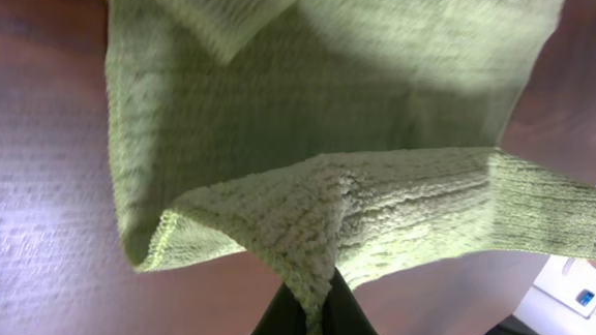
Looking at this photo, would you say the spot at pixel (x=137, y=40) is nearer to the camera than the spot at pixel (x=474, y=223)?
Yes

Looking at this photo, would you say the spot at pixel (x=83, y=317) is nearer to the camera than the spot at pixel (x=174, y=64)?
No

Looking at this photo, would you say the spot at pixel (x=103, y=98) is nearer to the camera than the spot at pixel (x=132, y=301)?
Yes

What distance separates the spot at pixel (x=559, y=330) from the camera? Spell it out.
Two hundred sixty-three centimetres

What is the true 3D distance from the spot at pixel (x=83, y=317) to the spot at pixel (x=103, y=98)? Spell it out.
Ten centimetres

